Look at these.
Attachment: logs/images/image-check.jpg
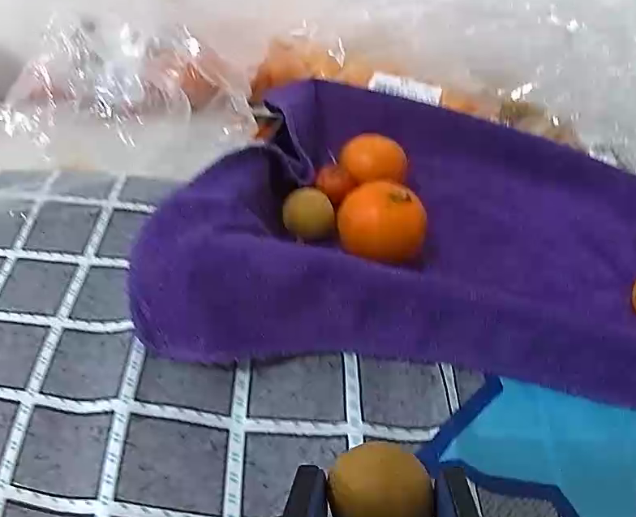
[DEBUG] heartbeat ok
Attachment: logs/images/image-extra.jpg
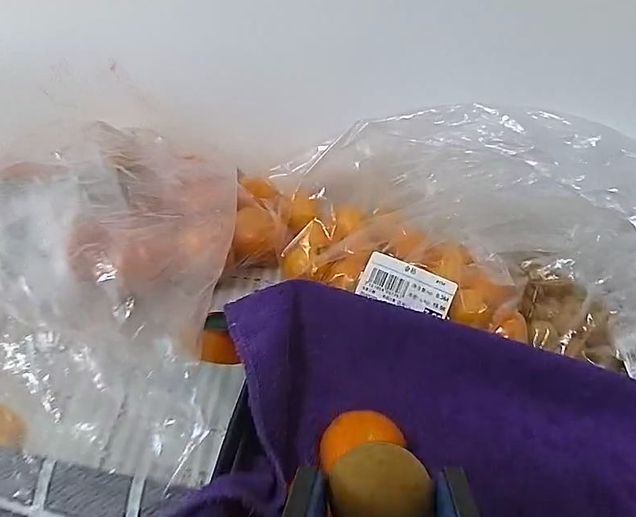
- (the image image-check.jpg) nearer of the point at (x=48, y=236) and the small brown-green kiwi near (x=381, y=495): the small brown-green kiwi near (x=381, y=495)
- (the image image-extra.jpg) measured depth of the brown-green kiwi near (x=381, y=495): 0.102 meters
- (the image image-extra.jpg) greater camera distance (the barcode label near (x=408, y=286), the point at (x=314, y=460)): the barcode label near (x=408, y=286)
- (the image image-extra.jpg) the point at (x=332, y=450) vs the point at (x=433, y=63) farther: the point at (x=433, y=63)
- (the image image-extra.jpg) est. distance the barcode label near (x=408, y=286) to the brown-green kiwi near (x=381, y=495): 0.203 meters
